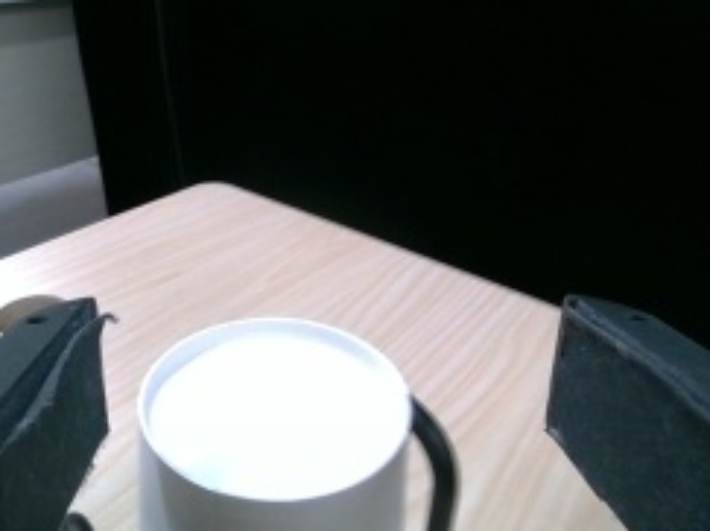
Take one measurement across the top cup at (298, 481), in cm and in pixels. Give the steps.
Real size ≈ 5.6 cm
Edges: (141, 481), (404, 481)
Apparent size = 404 - 141 = 263 px
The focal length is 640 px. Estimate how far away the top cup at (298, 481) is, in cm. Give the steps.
Distance = focal length × real size / apparent size = 640 × 5.6 / 263 = 13.6 cm
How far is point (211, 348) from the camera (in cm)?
16.4
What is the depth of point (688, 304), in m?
0.94
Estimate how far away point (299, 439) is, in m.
0.13
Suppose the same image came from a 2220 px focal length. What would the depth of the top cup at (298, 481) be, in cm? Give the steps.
Distance = focal length × real size / apparent size = 2220 × 5.6 / 263 = 47.3 cm
